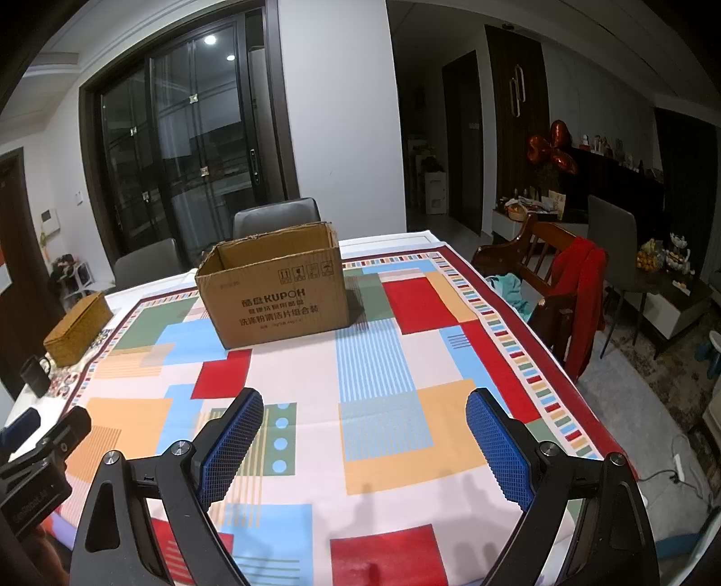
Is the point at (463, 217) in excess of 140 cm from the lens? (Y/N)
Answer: Y
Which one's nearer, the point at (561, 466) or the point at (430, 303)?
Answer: point at (561, 466)
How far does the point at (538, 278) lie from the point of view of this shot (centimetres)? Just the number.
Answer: 73.7
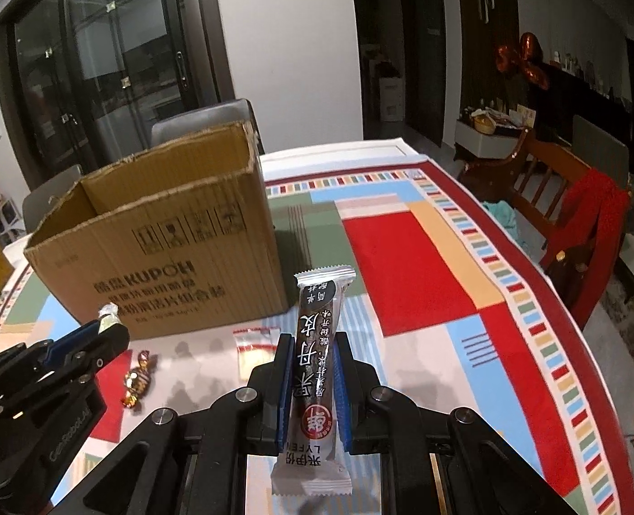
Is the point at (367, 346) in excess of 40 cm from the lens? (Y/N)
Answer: N
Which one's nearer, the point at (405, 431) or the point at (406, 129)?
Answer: point at (405, 431)
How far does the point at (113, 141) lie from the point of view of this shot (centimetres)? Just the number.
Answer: 118.2
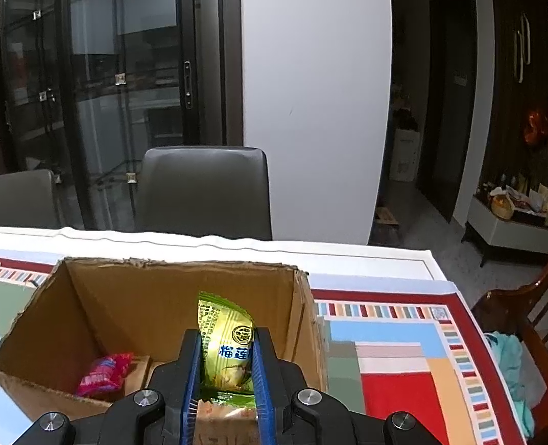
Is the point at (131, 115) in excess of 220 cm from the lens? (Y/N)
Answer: N
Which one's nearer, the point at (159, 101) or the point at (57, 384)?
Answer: point at (57, 384)
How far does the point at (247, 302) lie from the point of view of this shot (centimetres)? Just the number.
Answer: 28.1
